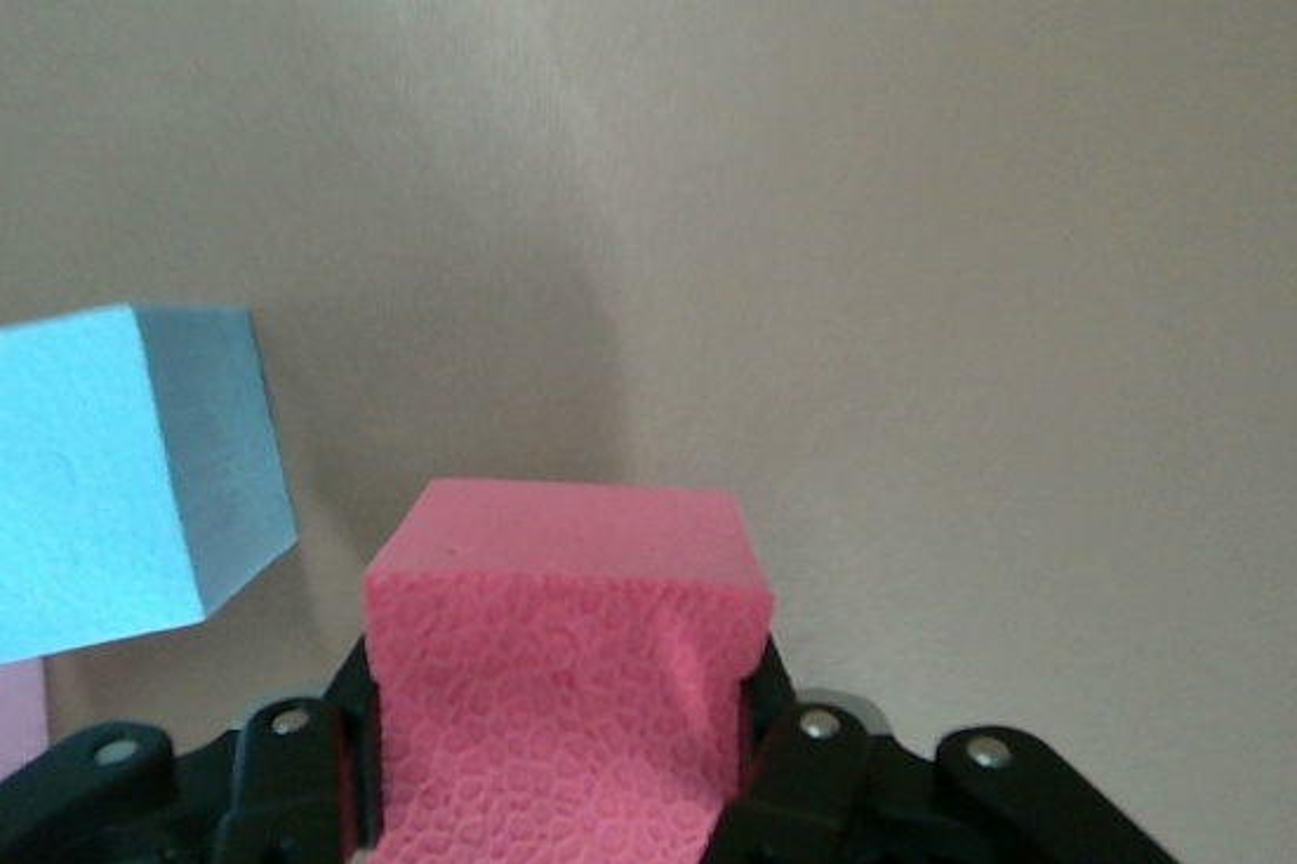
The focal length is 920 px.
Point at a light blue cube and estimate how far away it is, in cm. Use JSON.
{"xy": [69, 486], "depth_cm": 16.4}
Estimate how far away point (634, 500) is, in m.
0.157
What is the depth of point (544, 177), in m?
0.229
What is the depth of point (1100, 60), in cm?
23.8
